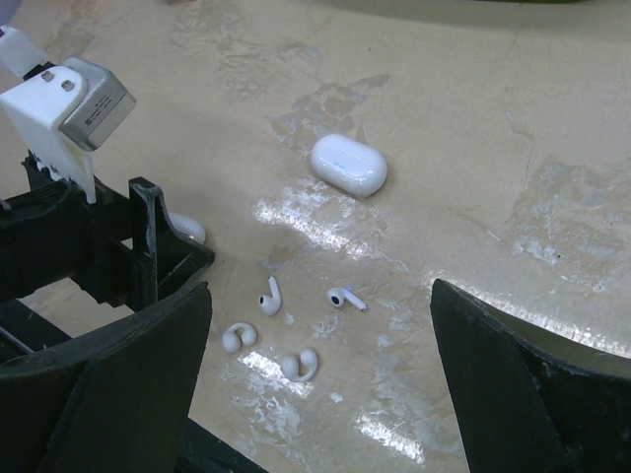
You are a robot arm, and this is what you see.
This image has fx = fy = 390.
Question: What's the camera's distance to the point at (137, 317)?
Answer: Close to 4.1 in.

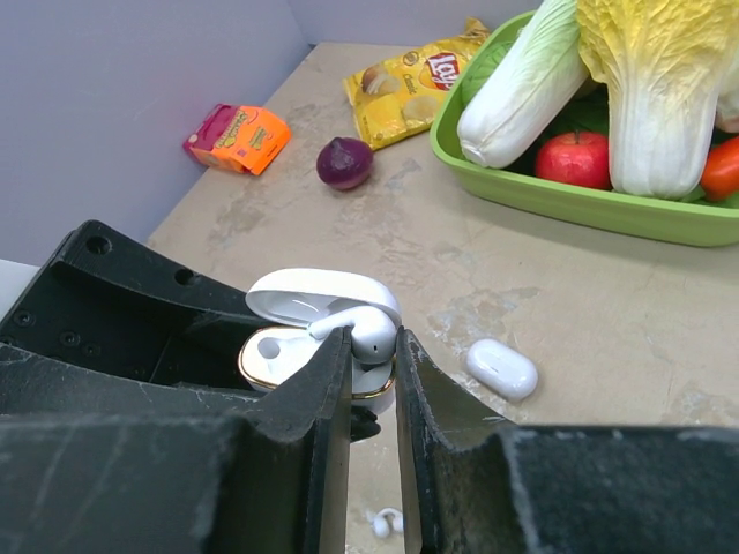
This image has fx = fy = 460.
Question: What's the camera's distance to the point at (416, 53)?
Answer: Close to 26.7 in.

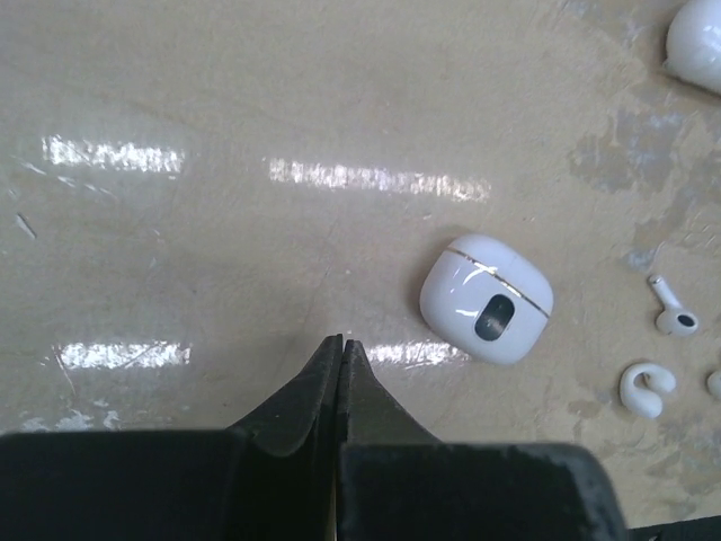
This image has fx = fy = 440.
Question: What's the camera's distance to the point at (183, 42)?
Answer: Close to 6.1 in.

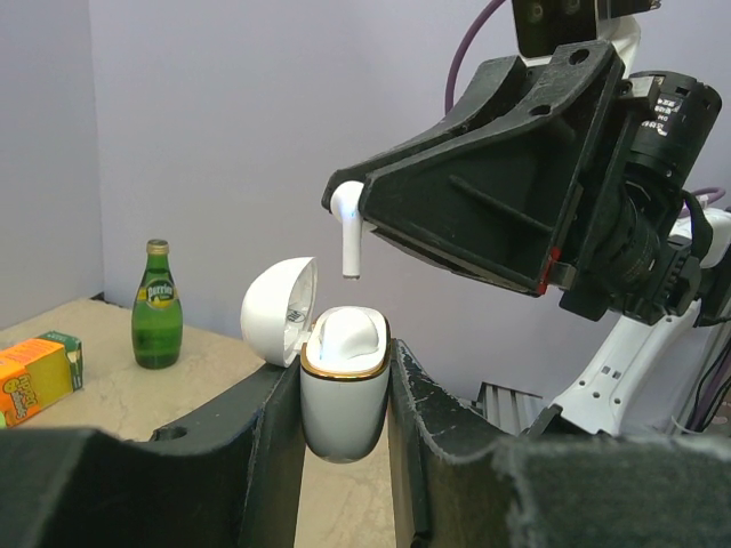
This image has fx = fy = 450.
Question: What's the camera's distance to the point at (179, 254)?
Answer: Close to 31.4 in.

